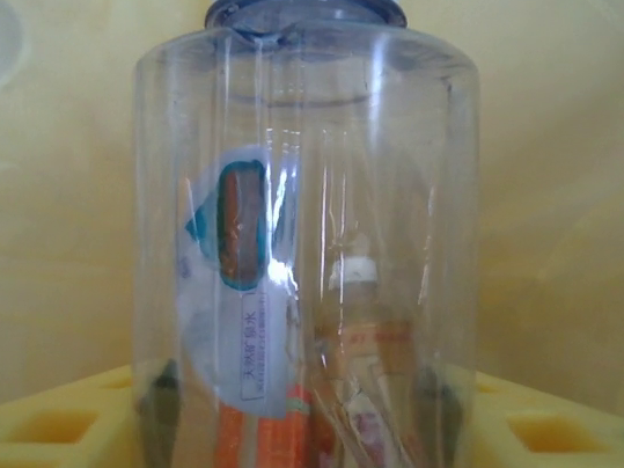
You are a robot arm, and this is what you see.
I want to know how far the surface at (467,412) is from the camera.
about 7.4 cm
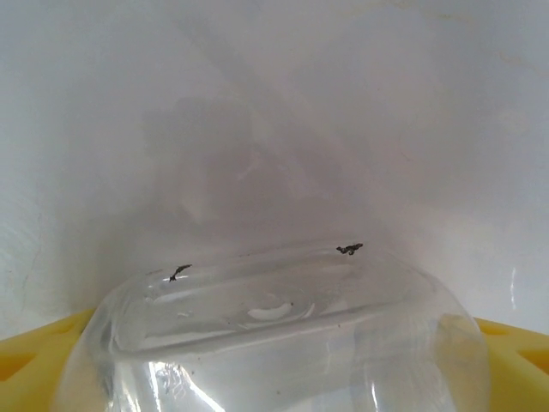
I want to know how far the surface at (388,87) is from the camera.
about 10.6 cm
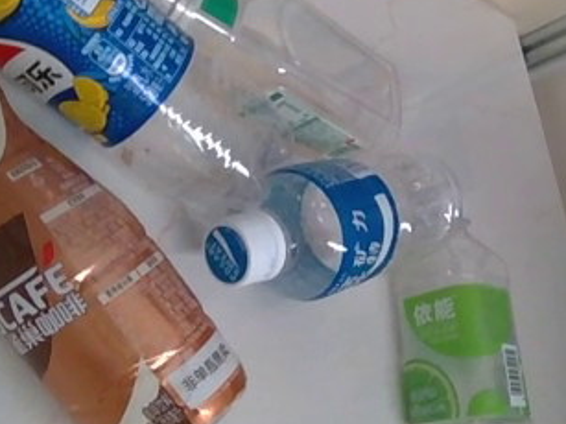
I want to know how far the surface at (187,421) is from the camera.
about 23.1 cm
